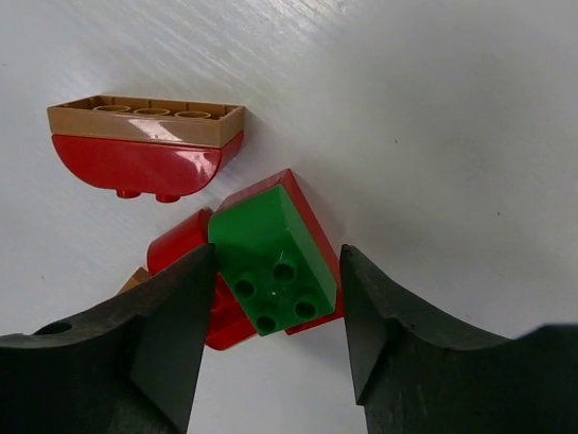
Q1. In this photo, does the green brick seen at (274, 256) lie less than 72mm from the point the shot was taken from? Return a boolean.
A1. False

Q2. Check which of the point at (125, 302) and the tan-topped red brick seen at (144, 144) is farther from the camera.
A2. tan-topped red brick seen at (144, 144)

Q3. Would the point at (200, 374) be farther from the viewpoint than the point at (47, 28)? Return a boolean.
A3. True

Q4. Could you check if the point at (351, 428) is closer to the camera than 300mm? Return a boolean.
A4. True

Q5. How far does the camera sit from the point at (508, 59) (mm)?
A5. 142

Q6. depth from camera for the point at (462, 168)
Use mm.
A6. 160

